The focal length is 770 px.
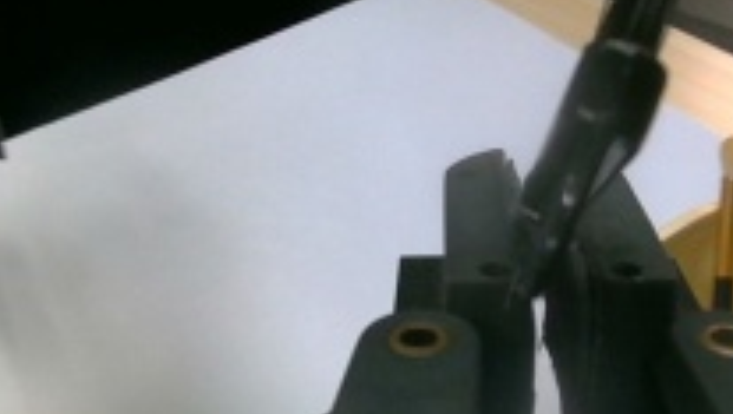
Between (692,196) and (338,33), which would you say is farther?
(338,33)

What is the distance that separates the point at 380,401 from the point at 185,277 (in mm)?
412

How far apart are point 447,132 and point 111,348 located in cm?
24.0

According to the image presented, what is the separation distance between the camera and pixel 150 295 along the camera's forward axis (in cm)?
45.9

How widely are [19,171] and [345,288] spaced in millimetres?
298

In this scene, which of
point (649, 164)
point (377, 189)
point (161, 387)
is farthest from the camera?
point (377, 189)

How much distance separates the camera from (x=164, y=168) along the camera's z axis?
552 mm

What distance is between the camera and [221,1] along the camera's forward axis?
945 mm

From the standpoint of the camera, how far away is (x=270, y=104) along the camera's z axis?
587 millimetres

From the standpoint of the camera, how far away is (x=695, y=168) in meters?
0.43

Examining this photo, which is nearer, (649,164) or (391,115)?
(649,164)

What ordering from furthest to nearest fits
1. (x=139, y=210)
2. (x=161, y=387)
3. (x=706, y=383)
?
(x=139, y=210)
(x=161, y=387)
(x=706, y=383)

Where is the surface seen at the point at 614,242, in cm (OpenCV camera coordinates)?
(2.7, 0.4, 8.1)

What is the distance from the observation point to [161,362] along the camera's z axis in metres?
0.42

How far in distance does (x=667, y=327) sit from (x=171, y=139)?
53.8 cm

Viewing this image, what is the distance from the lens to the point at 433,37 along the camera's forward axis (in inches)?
24.07

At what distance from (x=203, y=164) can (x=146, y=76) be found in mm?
442

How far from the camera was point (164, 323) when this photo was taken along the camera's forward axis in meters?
0.44

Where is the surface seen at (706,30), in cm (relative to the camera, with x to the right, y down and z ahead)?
(80.8, -42.1, 172.9)

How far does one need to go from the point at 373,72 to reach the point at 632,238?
52.1 centimetres

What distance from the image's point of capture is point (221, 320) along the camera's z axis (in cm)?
43.1

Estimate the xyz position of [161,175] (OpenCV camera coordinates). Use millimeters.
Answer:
(-139, -23, 548)

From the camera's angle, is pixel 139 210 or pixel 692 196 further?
pixel 139 210
